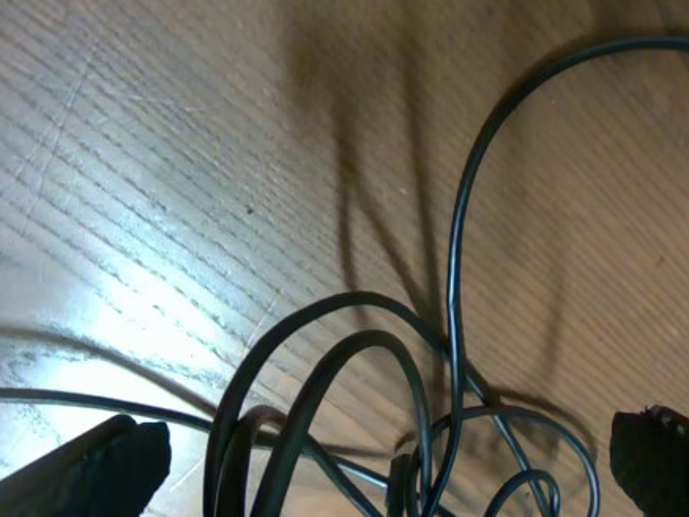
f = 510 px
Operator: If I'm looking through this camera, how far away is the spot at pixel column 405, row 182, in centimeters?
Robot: around 18.0 cm
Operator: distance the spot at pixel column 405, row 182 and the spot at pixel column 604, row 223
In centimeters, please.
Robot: around 8.3 cm
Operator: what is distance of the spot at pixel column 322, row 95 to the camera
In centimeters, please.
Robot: around 16.7 cm
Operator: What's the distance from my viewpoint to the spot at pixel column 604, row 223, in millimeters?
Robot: around 194 mm
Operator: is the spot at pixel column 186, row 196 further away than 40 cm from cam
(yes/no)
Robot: no
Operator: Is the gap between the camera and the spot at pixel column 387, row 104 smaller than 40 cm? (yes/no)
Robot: yes
